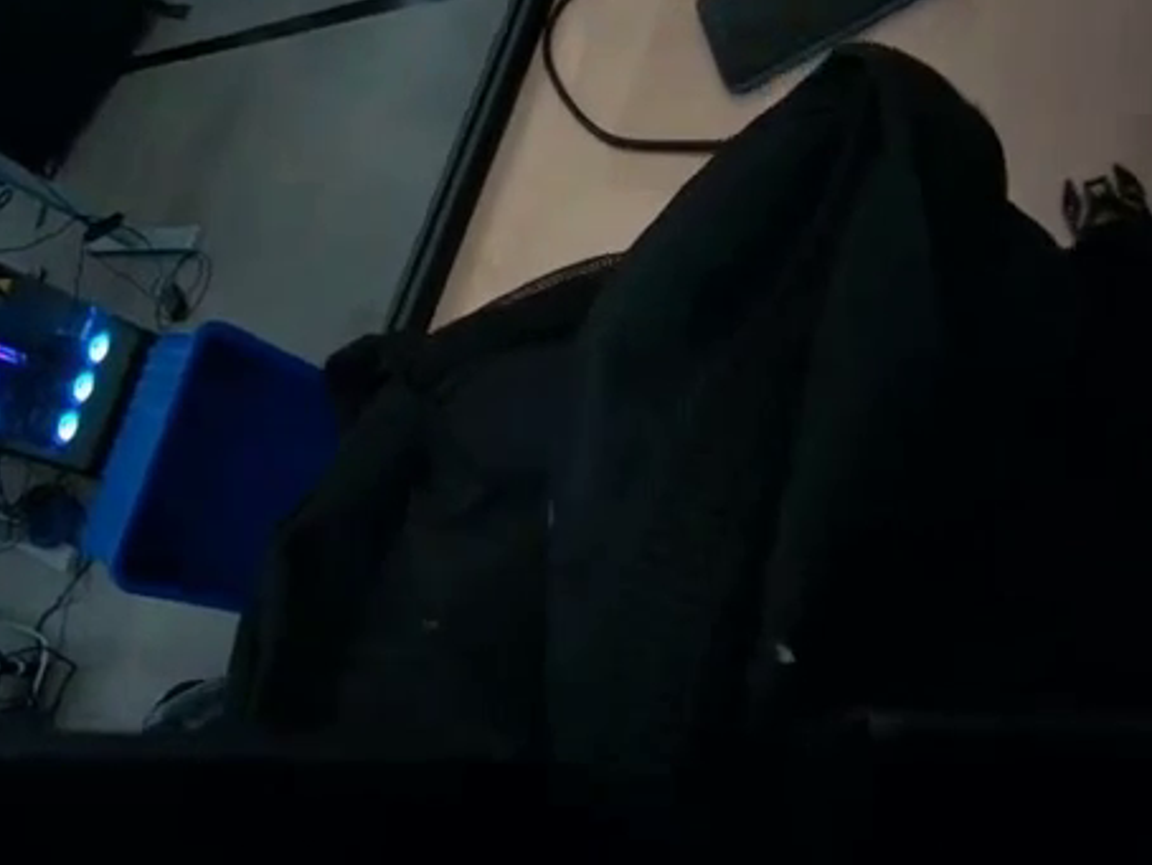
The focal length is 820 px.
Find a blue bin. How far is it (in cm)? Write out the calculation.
Position in the image: (227, 437)
Opposite edges: (163, 597), (265, 342)
Span in pixels = √((265 − 163)² + (597 − 342)²) = 275 px
Real span ≈ 46.4 cm
Depth = focal length × real span / span in pixels = 820 × 46.4 / 275 = 138.4 cm
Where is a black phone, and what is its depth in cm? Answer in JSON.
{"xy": [798, 1], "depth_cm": 42.7}
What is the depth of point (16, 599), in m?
2.487
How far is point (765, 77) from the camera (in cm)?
42.8
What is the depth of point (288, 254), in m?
2.294
